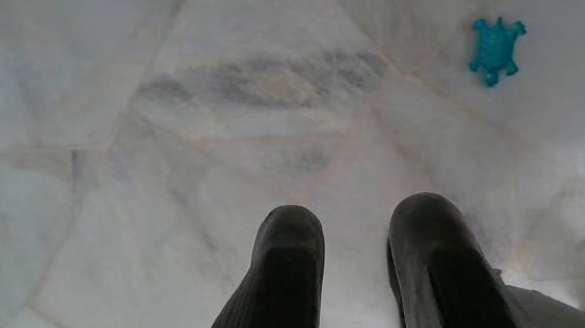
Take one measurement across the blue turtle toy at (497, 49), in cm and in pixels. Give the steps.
Real size ≈ 9.1 cm
Endpoints: (494, 85), (500, 17)
Size in the image = √((500 − 494)² + (85 − 17)²) = 68 px
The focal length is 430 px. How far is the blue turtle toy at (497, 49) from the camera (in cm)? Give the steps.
Depth = focal length × real size / size in the image = 430 × 9.1 / 68 = 57.5 cm
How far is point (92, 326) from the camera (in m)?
0.692
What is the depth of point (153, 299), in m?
0.677
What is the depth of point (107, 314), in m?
0.687
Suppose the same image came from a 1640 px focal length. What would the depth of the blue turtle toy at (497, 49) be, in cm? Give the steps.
Depth = focal length × real size / size in the image = 1640 × 9.1 / 68 = 219.5 cm
